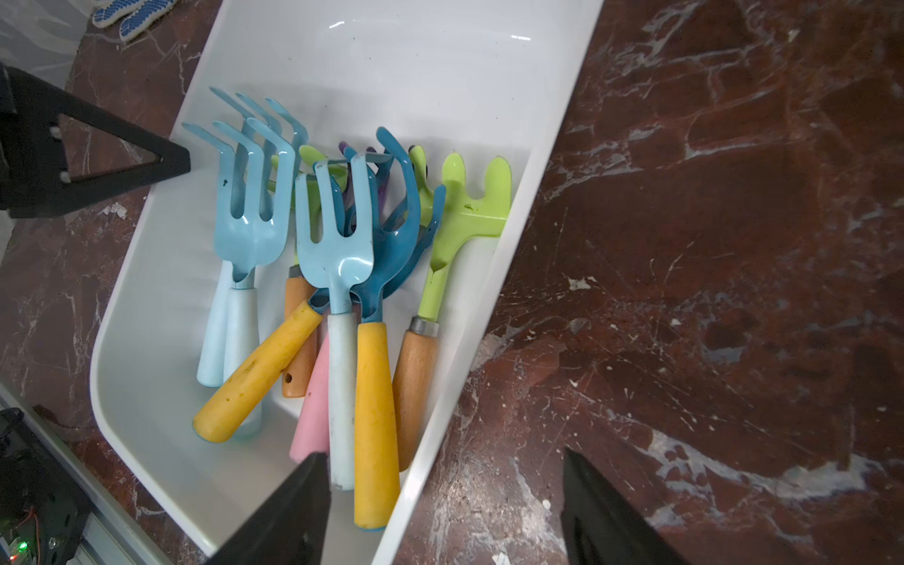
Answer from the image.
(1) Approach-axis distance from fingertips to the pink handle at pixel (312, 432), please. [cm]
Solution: 7.9 cm
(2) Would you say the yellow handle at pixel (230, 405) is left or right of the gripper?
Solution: Left
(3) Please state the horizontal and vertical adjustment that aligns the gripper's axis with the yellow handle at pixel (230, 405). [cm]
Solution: Left 13.1 cm / down 6.0 cm
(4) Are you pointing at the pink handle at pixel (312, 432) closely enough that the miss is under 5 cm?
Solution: No
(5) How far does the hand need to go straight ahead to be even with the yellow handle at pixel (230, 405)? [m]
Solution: 0.080 m
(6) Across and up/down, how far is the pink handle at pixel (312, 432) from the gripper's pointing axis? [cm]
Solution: Left 8.4 cm / down 8.1 cm
